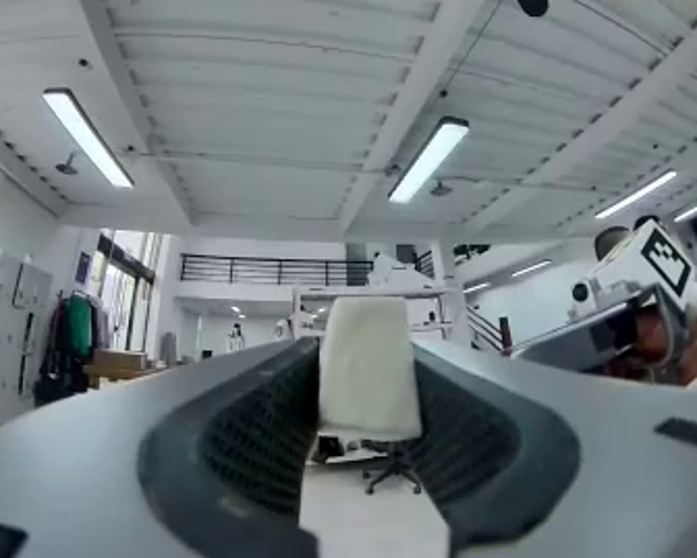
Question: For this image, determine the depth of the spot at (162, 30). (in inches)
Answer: I'd say 48.3 in.

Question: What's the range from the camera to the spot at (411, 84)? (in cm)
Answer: Around 170.5 cm.

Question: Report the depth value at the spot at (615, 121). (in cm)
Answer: Maybe 204.7 cm.

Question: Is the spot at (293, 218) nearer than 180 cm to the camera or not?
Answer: No.

